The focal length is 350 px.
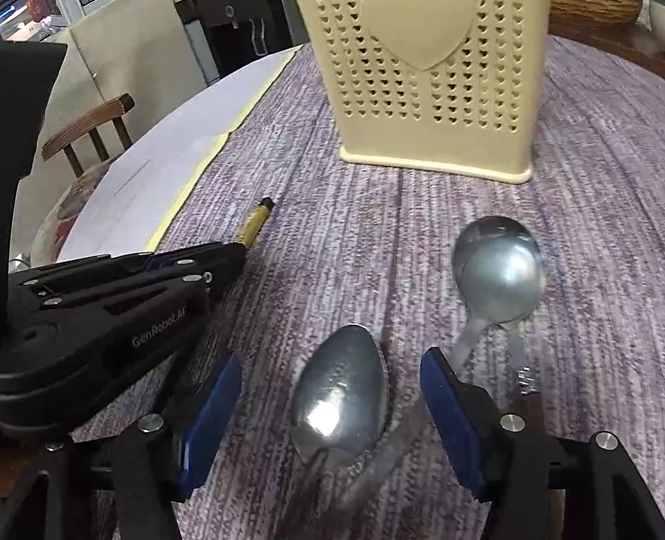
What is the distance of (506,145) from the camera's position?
0.174m

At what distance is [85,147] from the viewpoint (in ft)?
2.147

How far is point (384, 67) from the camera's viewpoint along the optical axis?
0.168 metres

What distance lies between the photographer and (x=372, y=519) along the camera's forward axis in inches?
3.93

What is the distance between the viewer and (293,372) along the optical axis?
14.4 cm

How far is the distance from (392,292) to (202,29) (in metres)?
1.003

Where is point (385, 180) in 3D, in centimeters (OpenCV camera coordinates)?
(3.3, -5.6, 21.2)

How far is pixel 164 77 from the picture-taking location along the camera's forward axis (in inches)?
30.52

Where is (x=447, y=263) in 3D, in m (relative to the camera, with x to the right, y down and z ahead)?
(0.055, -0.003, 0.163)

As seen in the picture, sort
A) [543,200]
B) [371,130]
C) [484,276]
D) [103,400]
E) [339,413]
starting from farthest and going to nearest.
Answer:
[371,130] → [543,200] → [484,276] → [339,413] → [103,400]

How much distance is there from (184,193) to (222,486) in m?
0.215

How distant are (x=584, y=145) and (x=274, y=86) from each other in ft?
1.090

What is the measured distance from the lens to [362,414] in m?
0.108

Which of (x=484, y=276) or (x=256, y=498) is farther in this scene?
(x=484, y=276)

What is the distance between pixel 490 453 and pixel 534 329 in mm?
86

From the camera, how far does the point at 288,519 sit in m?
0.104

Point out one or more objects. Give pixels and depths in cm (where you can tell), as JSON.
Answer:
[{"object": "wooden-handled utensil", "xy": [527, 397], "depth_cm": 10.9}, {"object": "basket", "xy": [589, 0]}]

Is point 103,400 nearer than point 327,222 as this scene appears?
Yes
